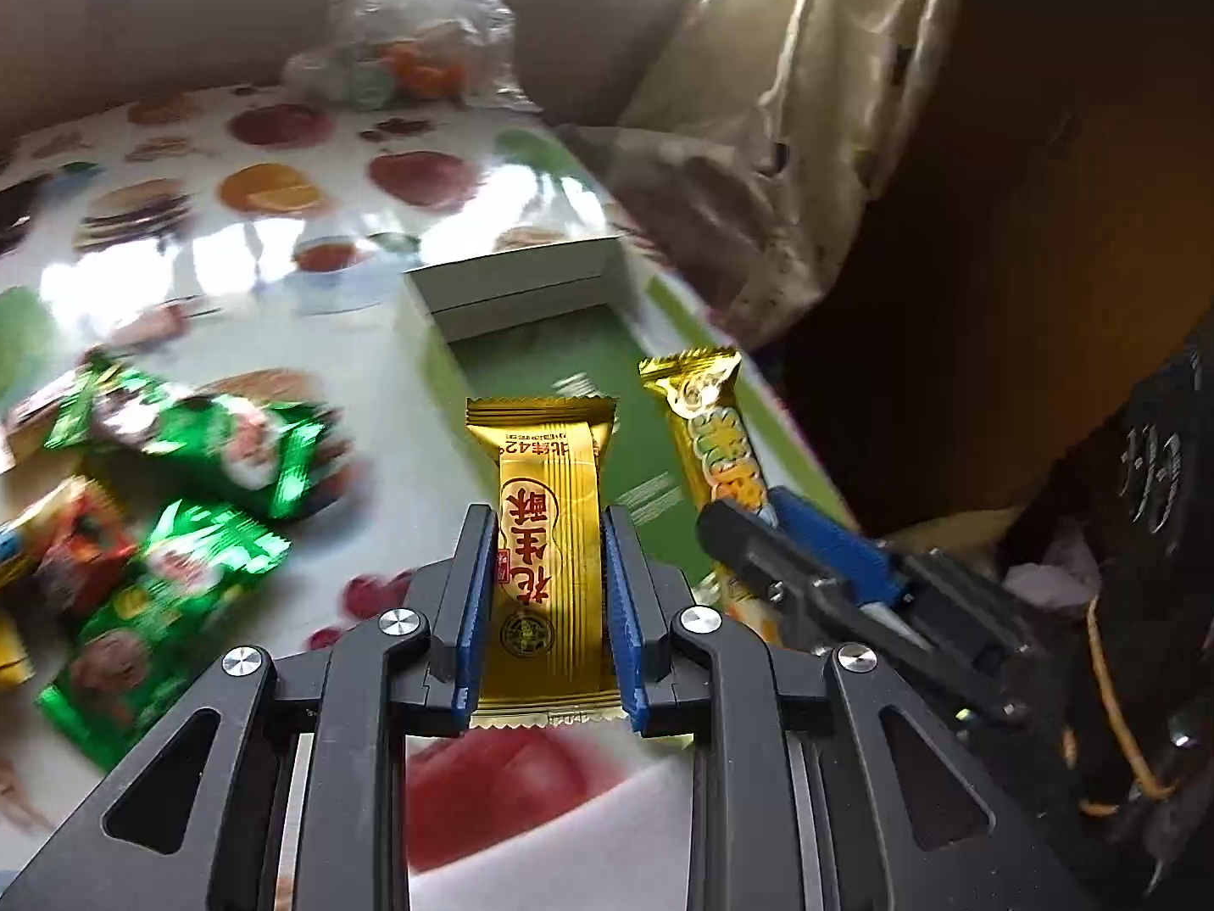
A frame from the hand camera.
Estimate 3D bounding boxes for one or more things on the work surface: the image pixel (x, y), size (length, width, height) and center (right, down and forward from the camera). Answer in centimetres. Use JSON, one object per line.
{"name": "green snack packet", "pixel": [259, 459], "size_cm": [14.8, 5.1, 2.1], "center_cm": [-18.2, -0.5, 16.6]}

